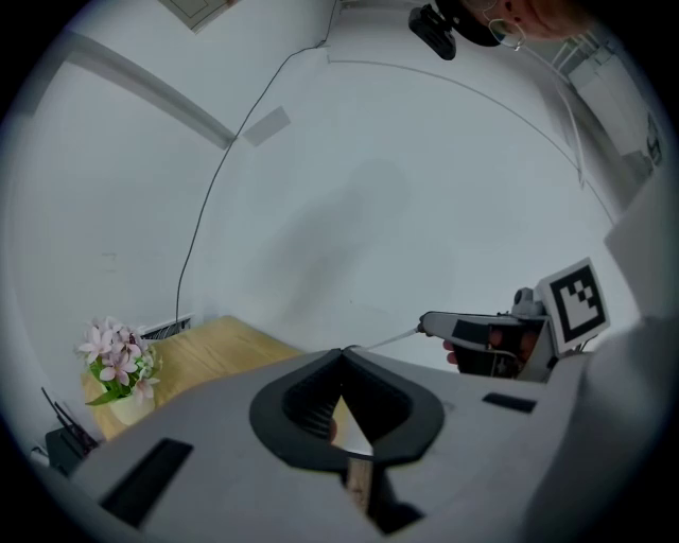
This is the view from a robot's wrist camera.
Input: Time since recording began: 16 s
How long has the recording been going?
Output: 16 seconds
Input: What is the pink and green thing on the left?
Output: potted flowers
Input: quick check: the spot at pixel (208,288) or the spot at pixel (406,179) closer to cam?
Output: spot at pixel (406,179)
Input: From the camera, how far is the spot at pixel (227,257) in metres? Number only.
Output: 0.642
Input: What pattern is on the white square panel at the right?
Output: black and white blocky marker
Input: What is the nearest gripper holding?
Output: Its black jaws seem to be closed on the end of a thin, light-coloured object.
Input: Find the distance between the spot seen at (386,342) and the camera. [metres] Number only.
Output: 0.544
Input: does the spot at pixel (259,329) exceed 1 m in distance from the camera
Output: no
